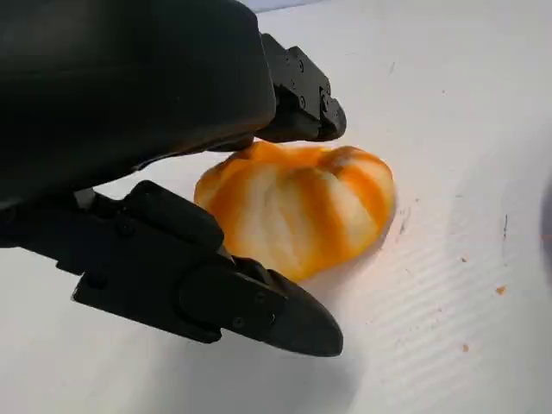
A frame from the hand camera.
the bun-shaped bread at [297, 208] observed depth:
16 cm
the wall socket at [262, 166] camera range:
Not in frame
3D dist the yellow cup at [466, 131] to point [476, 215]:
Not in the image
